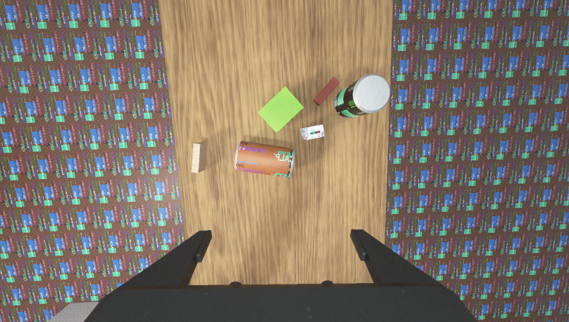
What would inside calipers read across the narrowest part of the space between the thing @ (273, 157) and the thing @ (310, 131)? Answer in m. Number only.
0.030
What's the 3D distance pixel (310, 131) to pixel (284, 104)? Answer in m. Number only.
0.075
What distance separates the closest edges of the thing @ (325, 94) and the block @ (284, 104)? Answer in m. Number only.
0.038
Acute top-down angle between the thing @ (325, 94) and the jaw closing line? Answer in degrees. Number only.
49
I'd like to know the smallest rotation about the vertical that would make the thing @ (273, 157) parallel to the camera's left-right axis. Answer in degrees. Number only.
9
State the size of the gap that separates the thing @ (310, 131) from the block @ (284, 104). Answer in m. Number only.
0.030
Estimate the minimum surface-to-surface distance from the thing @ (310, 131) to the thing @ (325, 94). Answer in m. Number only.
0.045
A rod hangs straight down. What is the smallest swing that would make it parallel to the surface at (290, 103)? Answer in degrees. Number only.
90
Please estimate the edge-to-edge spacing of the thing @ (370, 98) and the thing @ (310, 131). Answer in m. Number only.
0.058
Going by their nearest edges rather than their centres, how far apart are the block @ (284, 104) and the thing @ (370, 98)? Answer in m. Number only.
0.079
